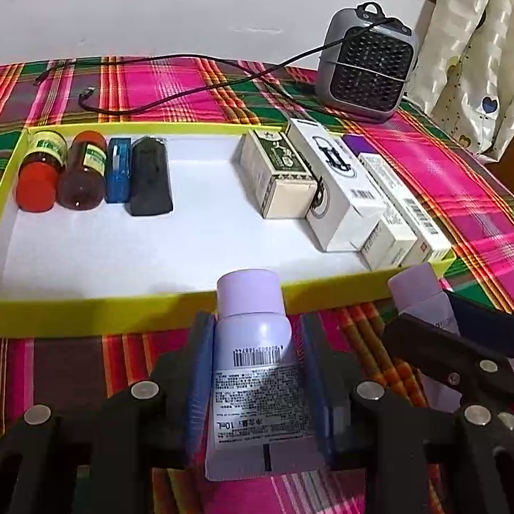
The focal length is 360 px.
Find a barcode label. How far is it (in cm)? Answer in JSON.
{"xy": [246, 357], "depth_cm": 10.5}
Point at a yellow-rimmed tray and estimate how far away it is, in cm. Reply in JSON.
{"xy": [60, 271], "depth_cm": 17.9}
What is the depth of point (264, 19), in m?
0.640
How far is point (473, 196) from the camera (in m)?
0.357
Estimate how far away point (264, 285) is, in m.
0.116
